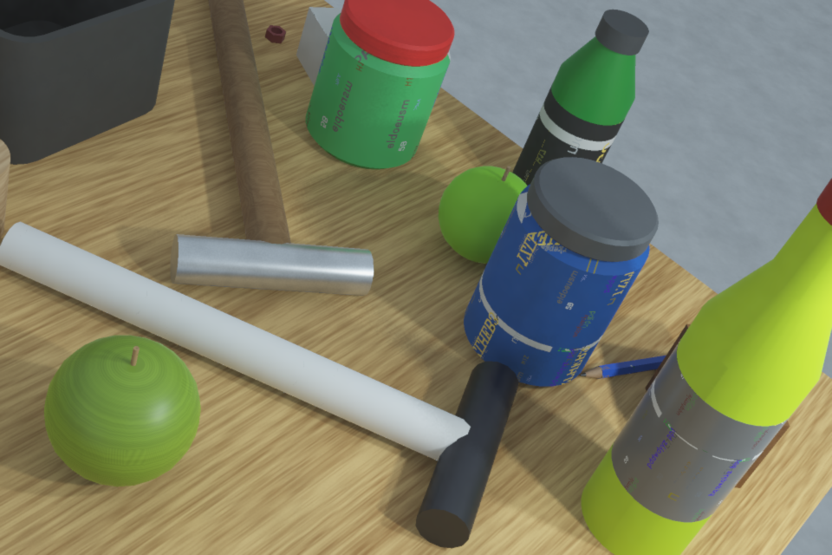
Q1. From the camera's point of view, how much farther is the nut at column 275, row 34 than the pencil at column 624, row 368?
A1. 15.1 centimetres

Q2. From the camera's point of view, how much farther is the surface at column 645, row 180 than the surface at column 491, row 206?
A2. 140.2 centimetres

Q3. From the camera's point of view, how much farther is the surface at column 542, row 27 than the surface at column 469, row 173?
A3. 169.6 centimetres

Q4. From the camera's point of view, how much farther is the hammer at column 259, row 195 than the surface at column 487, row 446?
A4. 8.9 centimetres

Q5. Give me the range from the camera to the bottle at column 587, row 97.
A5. 71.3 centimetres

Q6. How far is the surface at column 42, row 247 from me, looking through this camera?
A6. 59.0 centimetres

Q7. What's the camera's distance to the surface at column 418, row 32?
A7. 71.4 centimetres

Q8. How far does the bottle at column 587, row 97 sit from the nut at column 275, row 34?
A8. 25.0 centimetres

